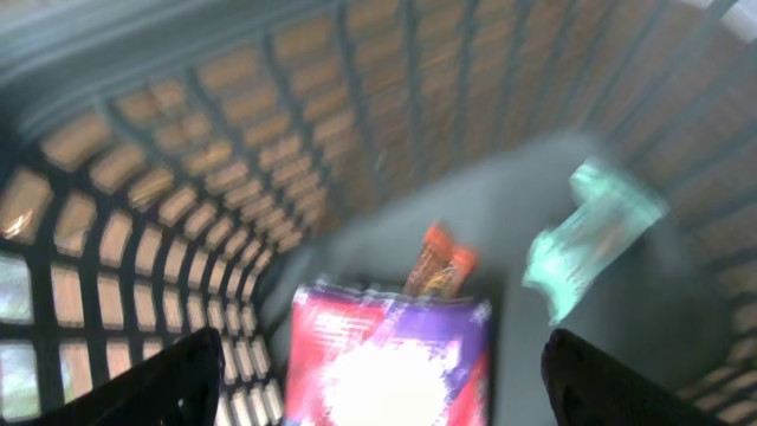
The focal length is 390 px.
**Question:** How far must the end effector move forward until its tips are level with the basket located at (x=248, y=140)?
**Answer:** about 14.2 cm

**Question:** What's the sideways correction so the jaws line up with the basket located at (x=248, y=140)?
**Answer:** left 7.5 cm

